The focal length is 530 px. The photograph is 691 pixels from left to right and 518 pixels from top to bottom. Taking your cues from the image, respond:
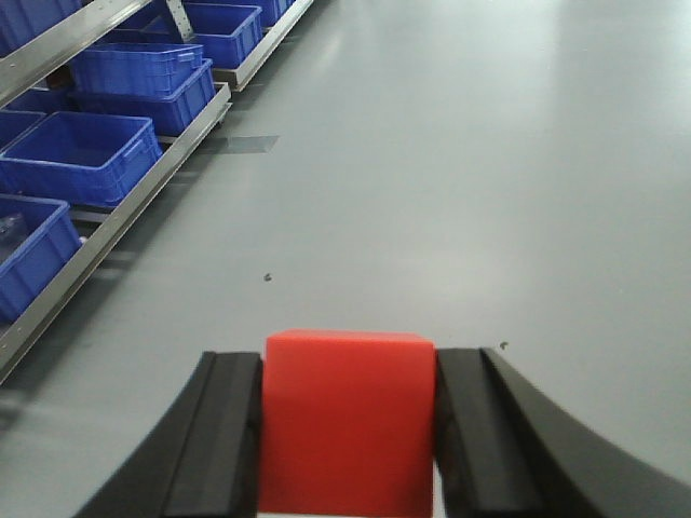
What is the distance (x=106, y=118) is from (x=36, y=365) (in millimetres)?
878

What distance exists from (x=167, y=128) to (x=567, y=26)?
178.1 centimetres

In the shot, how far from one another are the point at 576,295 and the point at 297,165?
1.182m

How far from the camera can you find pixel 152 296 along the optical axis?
5.750ft

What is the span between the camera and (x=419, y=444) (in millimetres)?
110

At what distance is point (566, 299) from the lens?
132.5cm

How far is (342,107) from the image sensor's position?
2.381 meters

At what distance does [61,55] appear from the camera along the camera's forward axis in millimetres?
1576

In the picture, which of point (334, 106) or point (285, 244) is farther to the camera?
point (334, 106)

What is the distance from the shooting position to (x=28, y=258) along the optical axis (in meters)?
1.474

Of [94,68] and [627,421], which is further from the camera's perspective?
[94,68]

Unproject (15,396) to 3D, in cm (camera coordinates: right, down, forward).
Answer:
(-96.7, 45.6, 157.5)

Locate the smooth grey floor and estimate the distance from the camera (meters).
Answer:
(464, 162), 1.850 meters

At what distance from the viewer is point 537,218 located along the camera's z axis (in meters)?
1.559

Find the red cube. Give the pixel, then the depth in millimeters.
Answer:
(348, 421), 108 millimeters

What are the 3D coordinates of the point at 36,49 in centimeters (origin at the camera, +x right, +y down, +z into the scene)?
(-86.2, -53.7, 149.7)

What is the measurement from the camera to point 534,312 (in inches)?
52.12

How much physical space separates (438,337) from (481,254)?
1.006 feet

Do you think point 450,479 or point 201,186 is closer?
point 450,479
